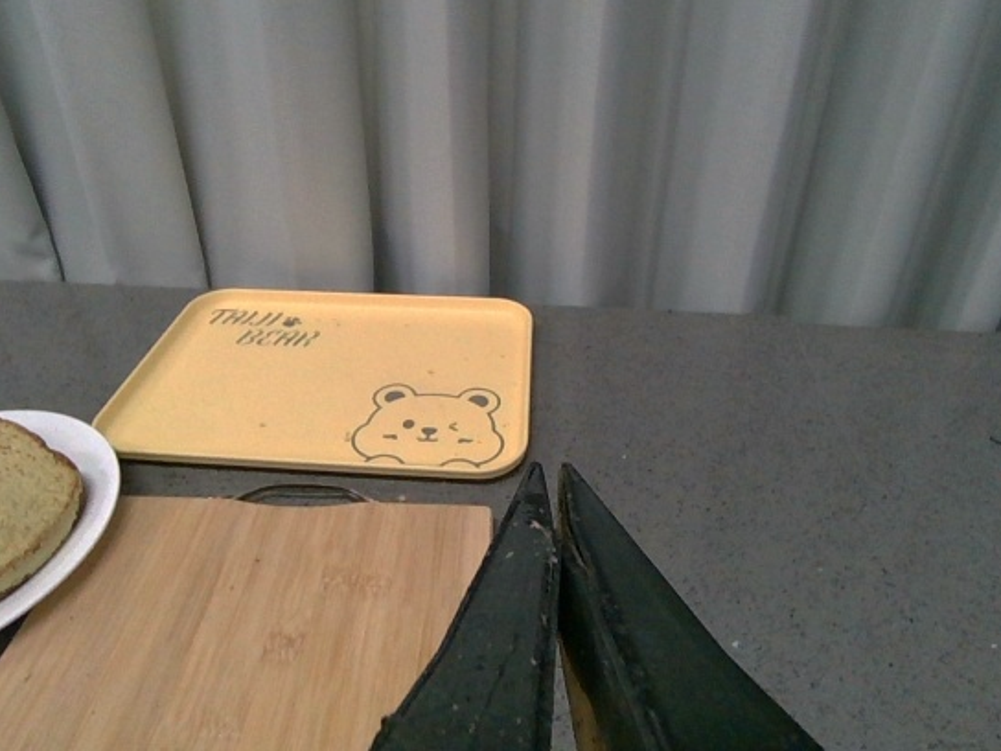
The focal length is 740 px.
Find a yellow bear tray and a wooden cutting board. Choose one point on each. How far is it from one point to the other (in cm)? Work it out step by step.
Yellow bear tray: at (378, 383), depth: about 58.1 cm
Wooden cutting board: at (221, 623), depth: about 37.3 cm
Gap across the image: about 11.8 cm
Depth gap = 58.1 - 37.3 = 20.8 cm
Distance = sqrt(gap across the image^2 + depth gap^2) = sqrt(11.8^2 + 20.8^2) = 23.9 cm
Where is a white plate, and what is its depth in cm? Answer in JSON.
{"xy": [67, 433], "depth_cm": 47.7}
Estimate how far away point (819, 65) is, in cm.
58.8
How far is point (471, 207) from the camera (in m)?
0.65
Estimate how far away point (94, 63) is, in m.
0.58
